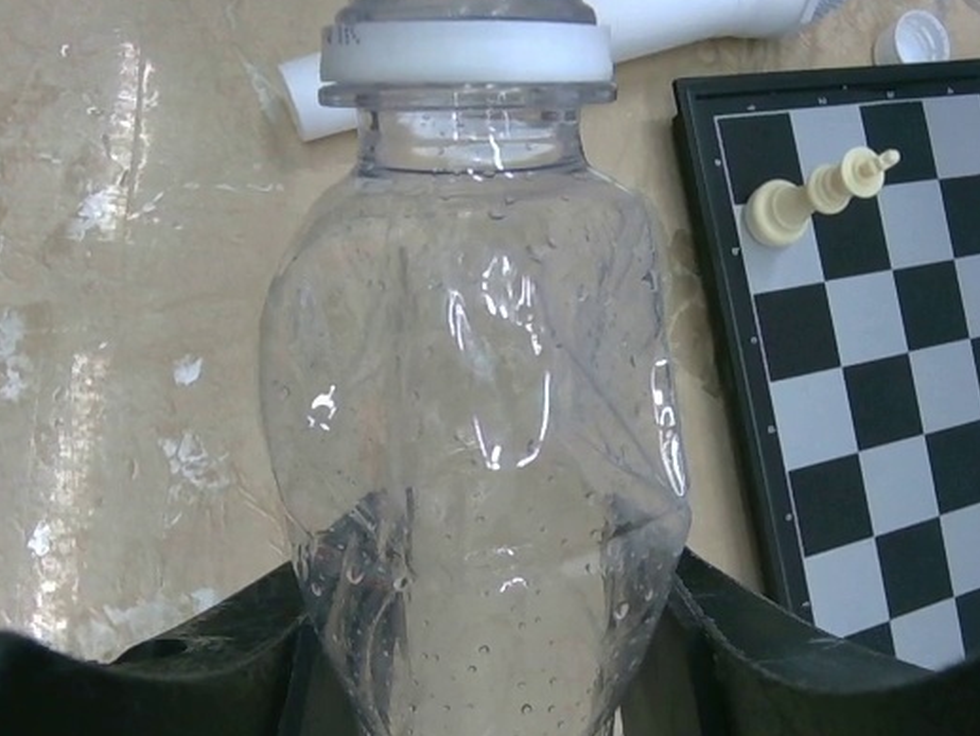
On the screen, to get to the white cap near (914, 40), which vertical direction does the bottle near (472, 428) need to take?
up
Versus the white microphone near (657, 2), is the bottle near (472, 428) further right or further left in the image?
left
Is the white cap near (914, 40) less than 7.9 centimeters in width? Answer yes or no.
Yes
